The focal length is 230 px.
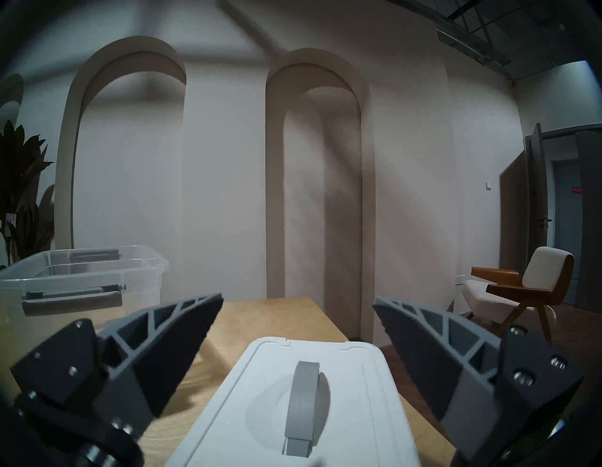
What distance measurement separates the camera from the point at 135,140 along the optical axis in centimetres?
135.0

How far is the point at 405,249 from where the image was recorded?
170.1cm

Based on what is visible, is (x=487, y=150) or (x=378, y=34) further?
(x=487, y=150)

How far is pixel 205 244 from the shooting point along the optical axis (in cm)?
134.0

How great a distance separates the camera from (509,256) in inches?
94.05

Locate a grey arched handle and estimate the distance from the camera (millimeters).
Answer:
(301, 398), 200 millimeters

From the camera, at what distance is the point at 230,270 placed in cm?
138.1

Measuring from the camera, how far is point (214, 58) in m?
1.294

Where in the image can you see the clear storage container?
(81, 277)

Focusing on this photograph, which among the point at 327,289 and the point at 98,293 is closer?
the point at 98,293

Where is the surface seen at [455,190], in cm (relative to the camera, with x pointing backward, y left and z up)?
(-183.2, -135.7, 36.3)

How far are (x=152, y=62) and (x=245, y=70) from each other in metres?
0.696

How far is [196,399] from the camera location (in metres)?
0.248

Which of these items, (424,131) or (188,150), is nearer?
(188,150)

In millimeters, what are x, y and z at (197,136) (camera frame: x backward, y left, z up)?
(-1298, 592, 567)

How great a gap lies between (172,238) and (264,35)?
1.492m

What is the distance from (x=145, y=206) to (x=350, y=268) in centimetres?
152.6

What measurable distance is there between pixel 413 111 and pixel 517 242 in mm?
2244

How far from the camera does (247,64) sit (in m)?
1.350
